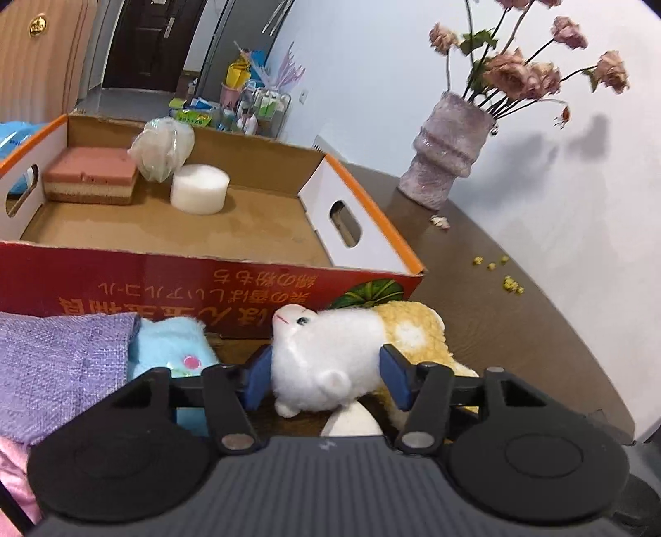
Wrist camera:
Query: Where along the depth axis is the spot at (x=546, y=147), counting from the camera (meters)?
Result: It's roughly 0.538 m from the lens.
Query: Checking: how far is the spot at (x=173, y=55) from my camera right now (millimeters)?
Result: Around 2998 mm.
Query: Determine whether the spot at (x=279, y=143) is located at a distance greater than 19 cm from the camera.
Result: Yes
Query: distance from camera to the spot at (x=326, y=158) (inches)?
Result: That's 14.0 in.
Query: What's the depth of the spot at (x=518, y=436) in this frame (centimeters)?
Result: 5.2 cm, roughly.
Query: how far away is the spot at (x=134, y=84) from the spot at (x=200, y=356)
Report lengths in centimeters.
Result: The distance is about 472.9 cm.
